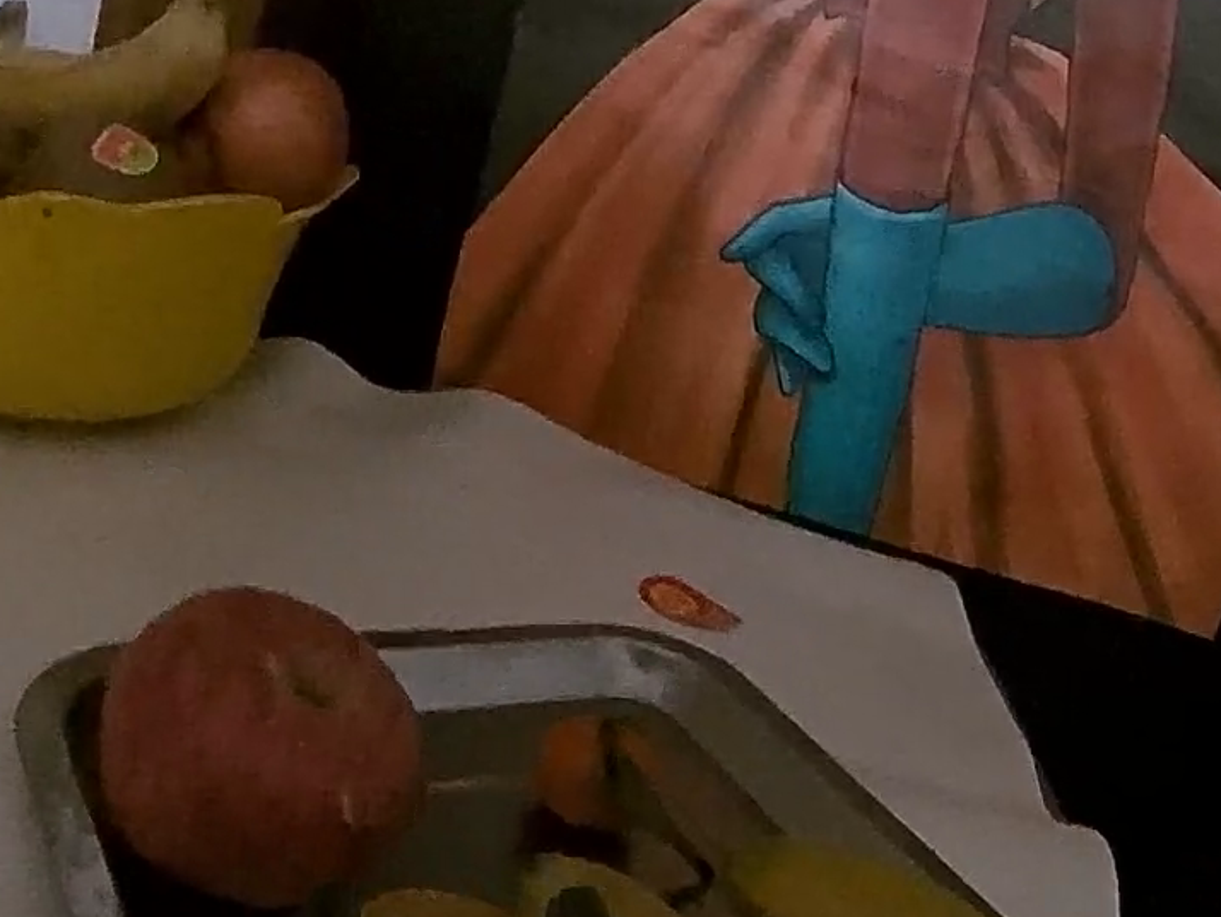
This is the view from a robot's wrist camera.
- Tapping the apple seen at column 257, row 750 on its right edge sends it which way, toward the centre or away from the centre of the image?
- Away from the centre
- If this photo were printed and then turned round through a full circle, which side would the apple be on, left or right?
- Left
